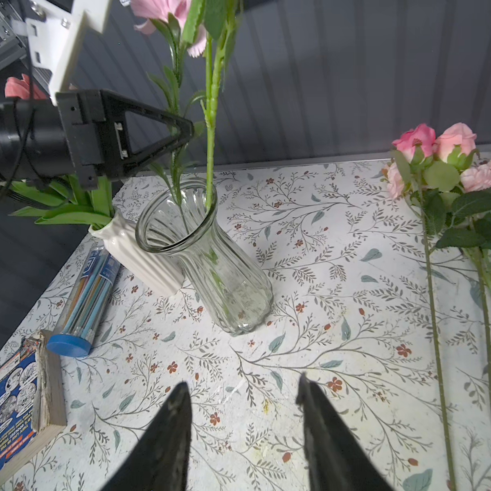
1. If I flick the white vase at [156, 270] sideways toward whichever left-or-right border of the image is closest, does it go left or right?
Left.
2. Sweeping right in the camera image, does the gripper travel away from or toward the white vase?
Away from.
